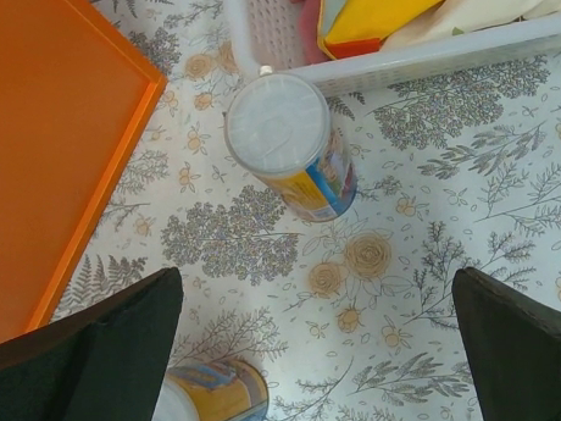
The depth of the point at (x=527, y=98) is 38.9 centimeters.
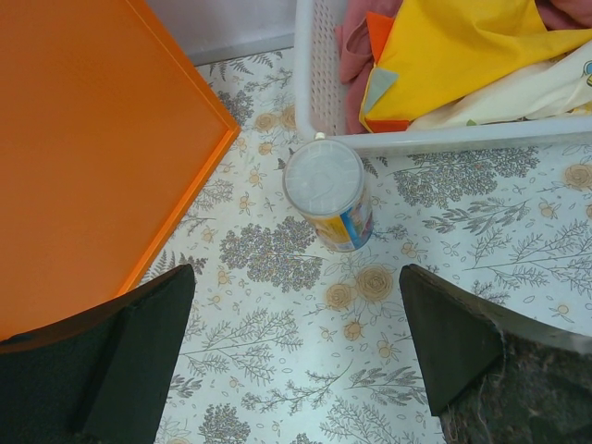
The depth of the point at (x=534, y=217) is 37.0 centimeters.
